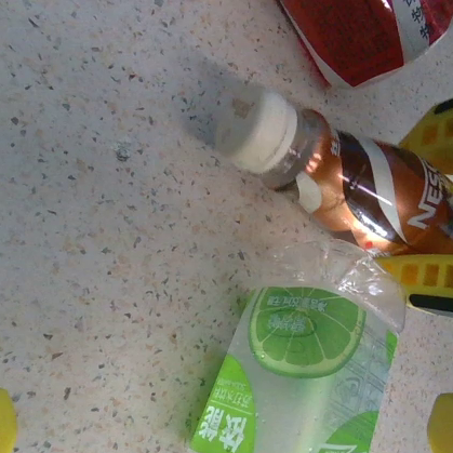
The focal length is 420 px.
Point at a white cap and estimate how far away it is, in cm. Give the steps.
Position in the image: (256, 127)
Edge pixels: (238, 166), (275, 91)
Apparent span = √((275 − 238)² + (166 − 91)²) = 84 px
Physical span ≈ 3.1 cm
Depth = focal length × physical span / apparent span = 420 × 3.1 / 84 = 15.5 cm
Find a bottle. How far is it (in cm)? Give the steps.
Position in the image: (380, 197)
Edge pixels: (330, 231), (371, 139)
Apparent span = √((371 − 330)² + (231 − 139)²) = 101 px
Physical span ≈ 4.4 cm
Depth = focal length × physical span / apparent span = 420 × 4.4 / 101 = 18.3 cm
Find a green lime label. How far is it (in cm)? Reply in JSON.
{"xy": [223, 438], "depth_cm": 15.3}
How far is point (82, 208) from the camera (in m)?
0.156
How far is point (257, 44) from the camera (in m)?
0.215
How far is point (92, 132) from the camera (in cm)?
16.0
